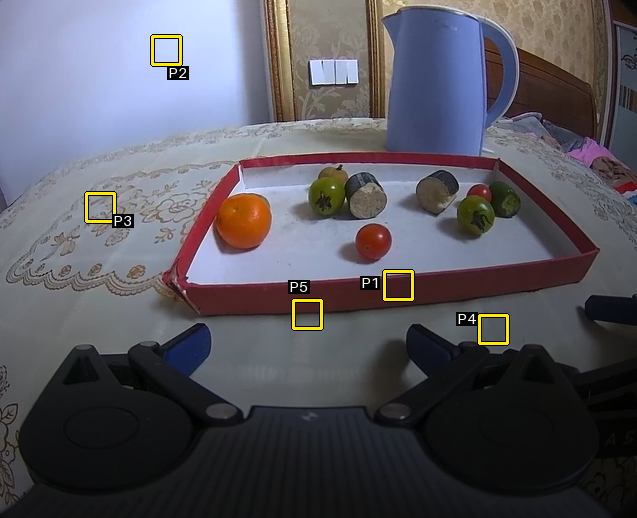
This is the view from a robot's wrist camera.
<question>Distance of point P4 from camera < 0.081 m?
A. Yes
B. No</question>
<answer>B</answer>
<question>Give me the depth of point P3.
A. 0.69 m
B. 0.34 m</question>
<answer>B</answer>
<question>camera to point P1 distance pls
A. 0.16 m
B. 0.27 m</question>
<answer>A</answer>
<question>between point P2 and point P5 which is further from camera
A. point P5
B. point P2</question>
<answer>B</answer>
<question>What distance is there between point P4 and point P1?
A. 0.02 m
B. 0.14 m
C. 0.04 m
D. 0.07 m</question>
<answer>D</answer>
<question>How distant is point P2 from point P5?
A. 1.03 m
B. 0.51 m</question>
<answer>A</answer>
